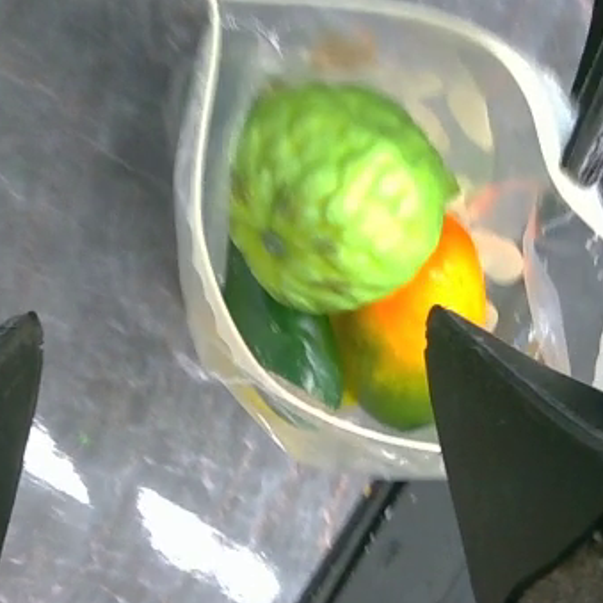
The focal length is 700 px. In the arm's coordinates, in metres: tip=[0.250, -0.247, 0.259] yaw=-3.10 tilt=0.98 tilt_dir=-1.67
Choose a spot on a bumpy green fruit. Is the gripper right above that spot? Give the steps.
Bumpy green fruit: at (342, 185)
Spot straight below the gripper: (144, 312)
Gap right in the picture ≈ 0.041 m
Gap up in the picture ≈ 0.039 m
Picture right, in the arm's axes = (cos(yaw), sin(yaw)) = (cos(-3.10), sin(-3.10)) = (-0.999, -0.042)
Picture up, in the arm's axes = (-sin(yaw), cos(yaw)) = (0.042, -0.999)
Move = gap right × picture right + gap up × picture up = 0.041 × (-0.999, -0.042) + 0.039 × (0.042, -0.999) = (-0.039, -0.041) m
Goal = tip + move = (0.250, -0.247) + (-0.039, -0.041) = (0.211, -0.288) m
Distance to move = √((-0.039)² + (-0.041)²) = 0.057 m
Lined up (within 0.02 m)? 0.057 ≥ 0.02, so no
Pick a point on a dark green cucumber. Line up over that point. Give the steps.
Dark green cucumber: at (290, 344)
Spot straight below the gripper: (144, 312)
Gap right in the picture ≈ 0.043 m
Gap up in the picture ≈ -0.010 m
Picture right, in the arm's axes = (cos(yaw), sin(yaw)) = (cos(-3.10), sin(-3.10)) = (-0.999, -0.042)
Picture up, in the arm's axes = (-sin(yaw), cos(yaw)) = (0.042, -0.999)
Move = gap right × picture right + gap up × picture up = 0.043 × (-0.999, -0.042) + (-0.010) × (0.042, -0.999) = (-0.043, 0.008) m
Goal = tip + move = (0.250, -0.247) + (-0.043, 0.008) = (0.207, -0.239) m
Distance to move = √((-0.043)² + 0.008²) = 0.044 m
Lined up before the move (within 0.02 m)? 0.044 ≥ 0.02, so no
